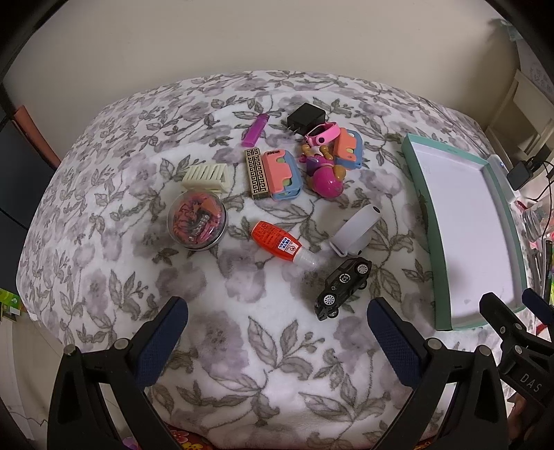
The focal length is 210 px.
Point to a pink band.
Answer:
(321, 133)

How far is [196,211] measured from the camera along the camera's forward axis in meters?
0.224

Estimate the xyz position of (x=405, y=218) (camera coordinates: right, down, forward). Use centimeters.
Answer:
(16.9, -2.5, 24.1)

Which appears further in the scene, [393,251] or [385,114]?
[385,114]

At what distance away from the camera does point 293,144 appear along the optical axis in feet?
0.980

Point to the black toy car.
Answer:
(342, 289)

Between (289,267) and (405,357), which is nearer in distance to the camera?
(405,357)

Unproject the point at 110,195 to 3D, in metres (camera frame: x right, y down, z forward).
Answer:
(-0.291, -0.074, 0.285)

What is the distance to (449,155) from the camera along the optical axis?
0.274 meters

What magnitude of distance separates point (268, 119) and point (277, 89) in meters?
0.125

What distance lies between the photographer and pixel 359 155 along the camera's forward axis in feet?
0.870

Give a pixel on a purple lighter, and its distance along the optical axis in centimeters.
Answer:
(255, 129), 30.4 centimeters

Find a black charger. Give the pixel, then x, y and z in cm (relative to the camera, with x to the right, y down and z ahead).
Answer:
[306, 117], at (4.7, -18.4, 28.7)

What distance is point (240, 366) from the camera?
185mm

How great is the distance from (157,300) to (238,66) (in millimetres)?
567

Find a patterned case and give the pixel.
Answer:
(256, 172)

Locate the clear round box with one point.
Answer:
(197,219)

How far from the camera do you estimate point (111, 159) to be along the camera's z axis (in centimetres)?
33.1

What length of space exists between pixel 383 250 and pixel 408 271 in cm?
4.1

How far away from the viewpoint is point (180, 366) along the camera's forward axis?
183mm

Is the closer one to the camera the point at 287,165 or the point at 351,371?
the point at 351,371

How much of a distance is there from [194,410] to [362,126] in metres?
0.476

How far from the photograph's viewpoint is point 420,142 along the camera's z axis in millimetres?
272
